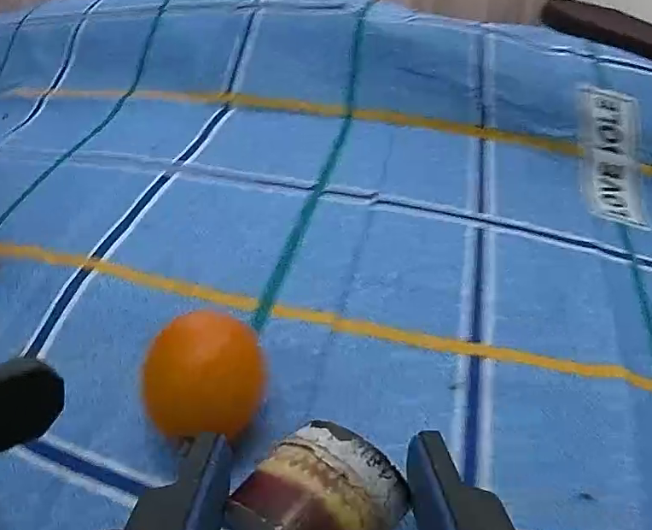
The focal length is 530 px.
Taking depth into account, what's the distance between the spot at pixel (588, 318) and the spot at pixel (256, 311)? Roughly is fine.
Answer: The distance is about 13 centimeters.
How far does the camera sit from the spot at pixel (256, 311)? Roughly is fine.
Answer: The depth is 19 centimeters.
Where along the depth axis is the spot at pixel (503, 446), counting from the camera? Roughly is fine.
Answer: Roughly 14 centimeters.
